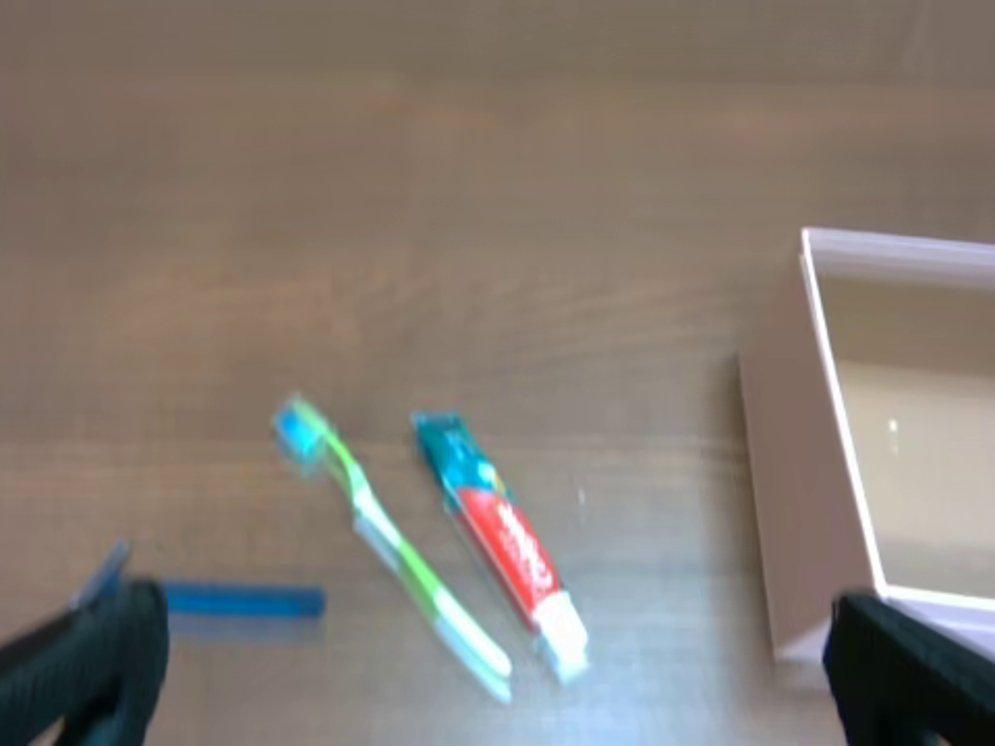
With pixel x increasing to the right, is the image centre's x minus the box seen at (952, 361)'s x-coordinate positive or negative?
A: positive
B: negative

B

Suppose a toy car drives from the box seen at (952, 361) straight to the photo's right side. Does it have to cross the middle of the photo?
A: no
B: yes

A

